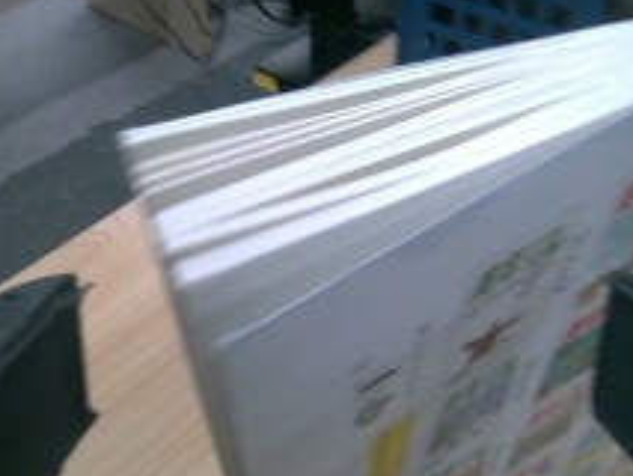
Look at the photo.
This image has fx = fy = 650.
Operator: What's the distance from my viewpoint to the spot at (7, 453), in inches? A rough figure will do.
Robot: 3 inches, roughly.
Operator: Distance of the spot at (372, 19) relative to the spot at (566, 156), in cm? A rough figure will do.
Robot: That's roughly 177 centimetres.
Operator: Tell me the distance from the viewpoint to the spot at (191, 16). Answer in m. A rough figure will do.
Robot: The camera is 1.73 metres from the spot at (191, 16).
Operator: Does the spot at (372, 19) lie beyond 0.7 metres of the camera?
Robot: Yes
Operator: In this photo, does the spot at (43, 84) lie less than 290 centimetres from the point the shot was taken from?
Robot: Yes
